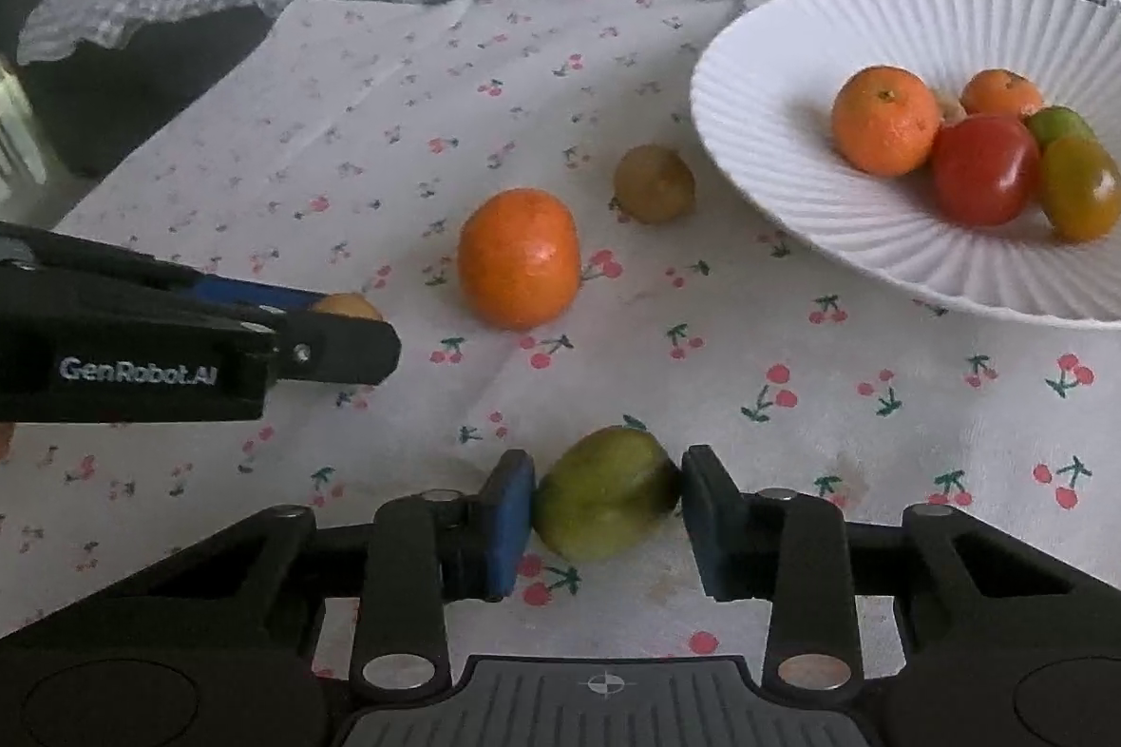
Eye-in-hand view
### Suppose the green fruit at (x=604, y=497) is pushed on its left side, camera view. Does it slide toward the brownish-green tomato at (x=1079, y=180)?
yes

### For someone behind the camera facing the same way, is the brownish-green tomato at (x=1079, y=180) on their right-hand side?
yes

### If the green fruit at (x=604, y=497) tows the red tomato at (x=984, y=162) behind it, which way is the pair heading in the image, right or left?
left

